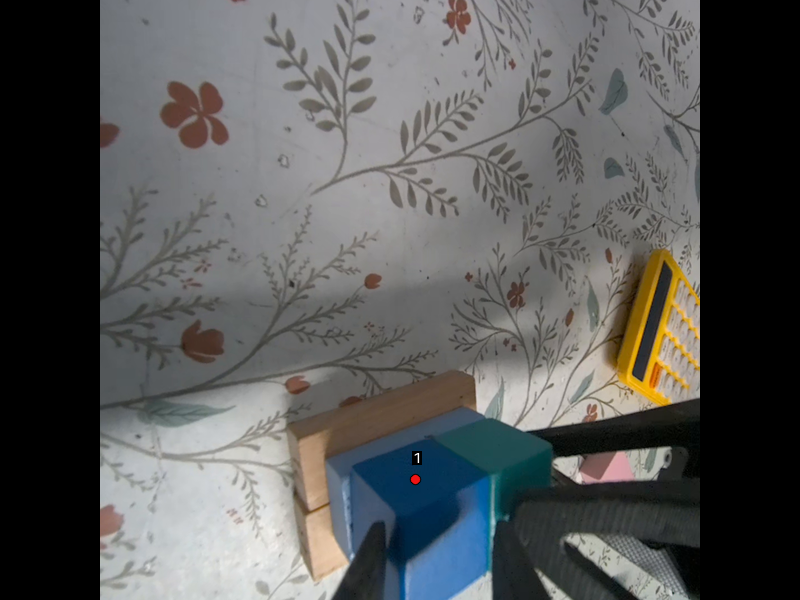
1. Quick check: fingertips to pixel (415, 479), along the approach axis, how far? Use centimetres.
About 1.6 centimetres.
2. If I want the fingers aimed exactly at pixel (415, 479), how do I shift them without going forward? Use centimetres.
0.6 centimetres to the left, 0.4 centimetres up.
